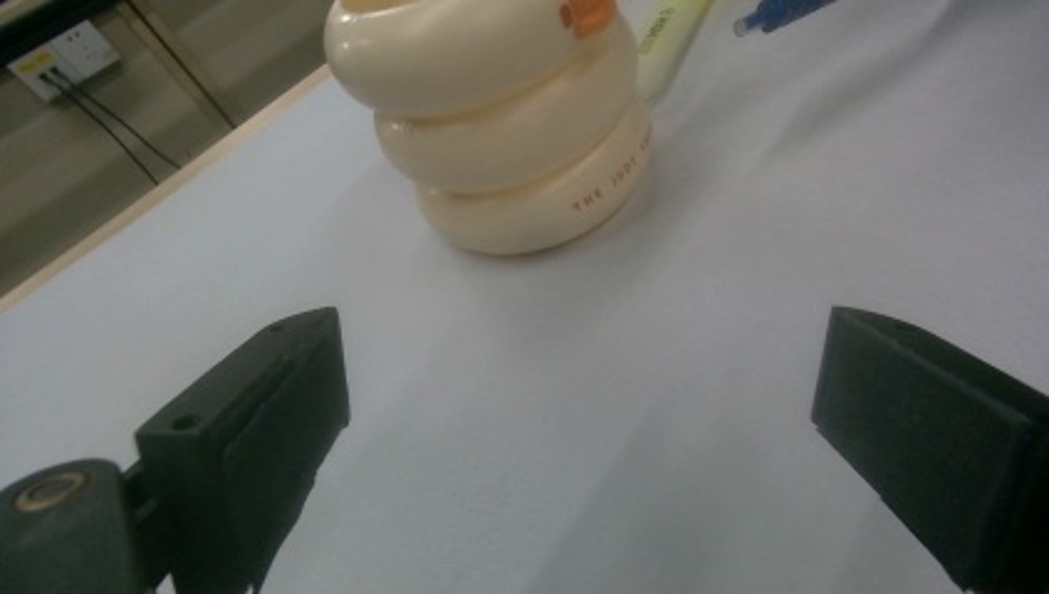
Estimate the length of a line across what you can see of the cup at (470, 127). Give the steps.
Real size ≈ 10.2 cm
Edges: (374, 127), (649, 127)
Size in pixels = 649 - 374 = 275 px
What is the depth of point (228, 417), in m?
0.064
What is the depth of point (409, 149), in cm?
18.4
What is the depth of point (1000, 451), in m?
0.061
